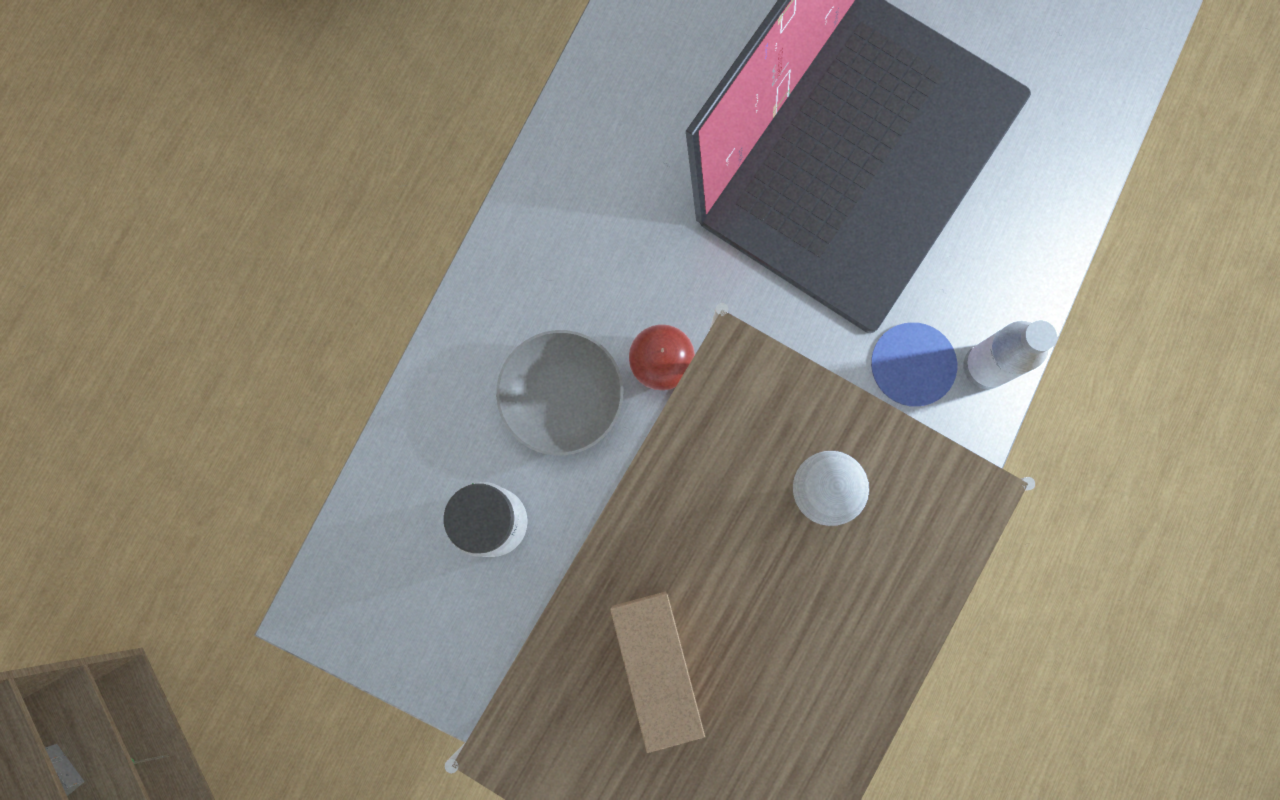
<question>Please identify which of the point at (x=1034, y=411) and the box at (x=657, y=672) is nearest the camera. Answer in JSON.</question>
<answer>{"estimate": "box at (x=657, y=672)"}</answer>
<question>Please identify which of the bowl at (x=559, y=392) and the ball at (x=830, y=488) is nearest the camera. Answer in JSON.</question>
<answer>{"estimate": "ball"}</answer>
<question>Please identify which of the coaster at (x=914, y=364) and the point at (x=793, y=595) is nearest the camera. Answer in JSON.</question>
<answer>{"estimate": "point at (x=793, y=595)"}</answer>
